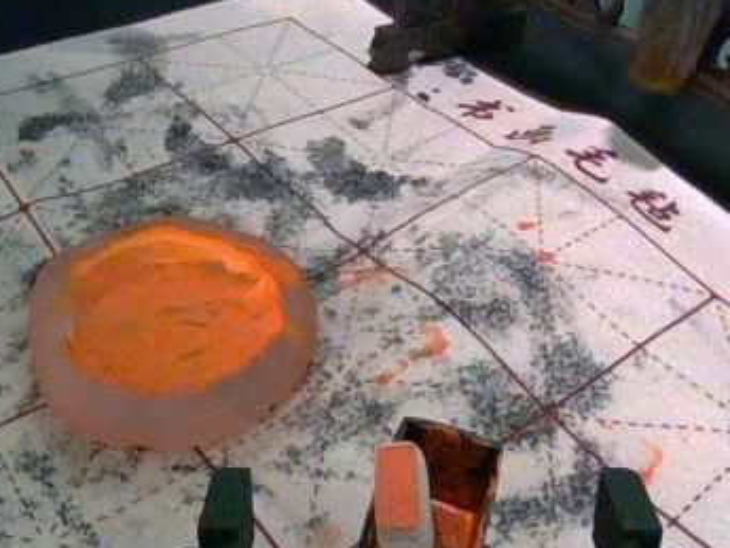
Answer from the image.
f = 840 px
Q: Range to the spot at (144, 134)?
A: 0.390 m.
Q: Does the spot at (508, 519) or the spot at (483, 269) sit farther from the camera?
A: The spot at (483, 269).
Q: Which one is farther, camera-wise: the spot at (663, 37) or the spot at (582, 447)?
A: The spot at (663, 37).
